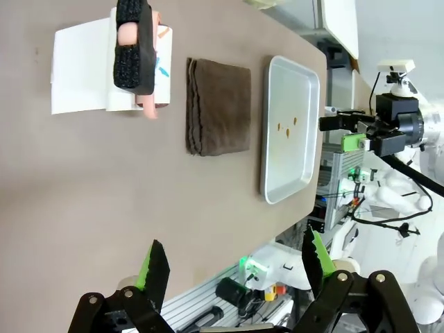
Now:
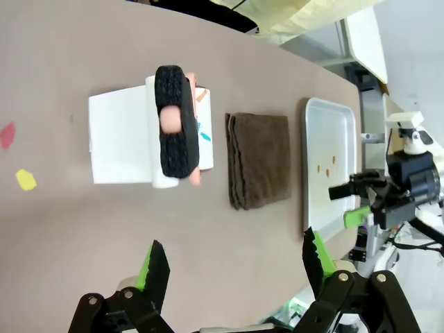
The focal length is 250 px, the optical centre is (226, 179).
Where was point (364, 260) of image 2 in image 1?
[322, 231]
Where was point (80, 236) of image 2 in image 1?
[33, 169]
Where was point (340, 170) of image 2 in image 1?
[301, 132]
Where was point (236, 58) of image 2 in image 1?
[203, 8]
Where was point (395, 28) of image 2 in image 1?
[373, 12]
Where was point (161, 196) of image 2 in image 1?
[117, 132]
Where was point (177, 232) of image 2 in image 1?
[131, 171]
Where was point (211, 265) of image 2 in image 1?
[165, 209]
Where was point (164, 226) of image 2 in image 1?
[117, 163]
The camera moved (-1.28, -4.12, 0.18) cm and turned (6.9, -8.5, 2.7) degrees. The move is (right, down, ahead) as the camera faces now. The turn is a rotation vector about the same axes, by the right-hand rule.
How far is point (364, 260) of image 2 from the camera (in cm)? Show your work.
Same point in image 1: (322, 231)
Lens distortion: too large to triangulate
Estimated depth ≈ 170.9 cm
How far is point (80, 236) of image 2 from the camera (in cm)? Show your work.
Same point in image 1: (33, 169)
Lens distortion: too large to triangulate
Estimated depth ≈ 26.1 cm
